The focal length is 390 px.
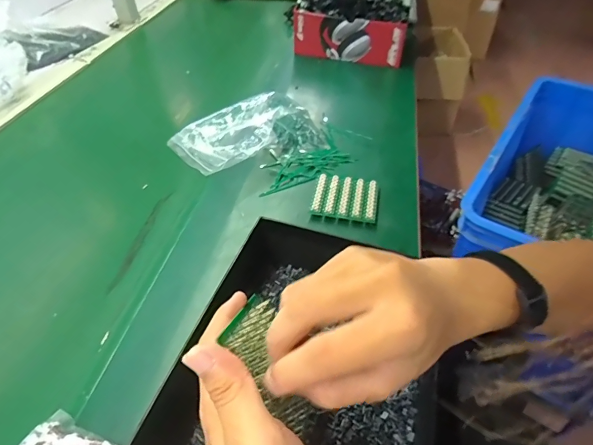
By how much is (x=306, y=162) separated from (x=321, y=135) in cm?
6.7

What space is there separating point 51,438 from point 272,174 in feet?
1.277

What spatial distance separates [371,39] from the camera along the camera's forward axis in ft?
2.656

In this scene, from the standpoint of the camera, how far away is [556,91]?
923mm

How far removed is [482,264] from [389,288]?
0.111m

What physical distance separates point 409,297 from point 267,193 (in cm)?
38.3

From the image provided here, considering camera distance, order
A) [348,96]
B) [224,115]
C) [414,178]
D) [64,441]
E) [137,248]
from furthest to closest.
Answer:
[348,96]
[224,115]
[414,178]
[137,248]
[64,441]

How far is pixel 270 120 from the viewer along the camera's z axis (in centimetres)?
58.8

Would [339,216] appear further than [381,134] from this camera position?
No

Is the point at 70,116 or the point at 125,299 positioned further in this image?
the point at 70,116

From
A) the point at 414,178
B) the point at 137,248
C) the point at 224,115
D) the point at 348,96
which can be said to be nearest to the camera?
the point at 137,248

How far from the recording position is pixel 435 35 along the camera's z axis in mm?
2024

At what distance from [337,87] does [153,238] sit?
54.6cm

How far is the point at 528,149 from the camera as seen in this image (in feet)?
3.227

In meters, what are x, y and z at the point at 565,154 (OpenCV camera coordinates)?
(0.678, -0.172, 0.940)

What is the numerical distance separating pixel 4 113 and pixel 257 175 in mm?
520

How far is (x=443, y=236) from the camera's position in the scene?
896mm

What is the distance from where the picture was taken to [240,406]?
181 mm

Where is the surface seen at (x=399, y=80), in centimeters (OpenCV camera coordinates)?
(22.7, -31.1, 84.2)

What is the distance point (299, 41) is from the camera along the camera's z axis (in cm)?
87.7

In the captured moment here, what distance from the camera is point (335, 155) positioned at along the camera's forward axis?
0.608m

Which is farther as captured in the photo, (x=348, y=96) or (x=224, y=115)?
(x=348, y=96)

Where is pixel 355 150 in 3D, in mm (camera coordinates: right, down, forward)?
(94, -114, 618)
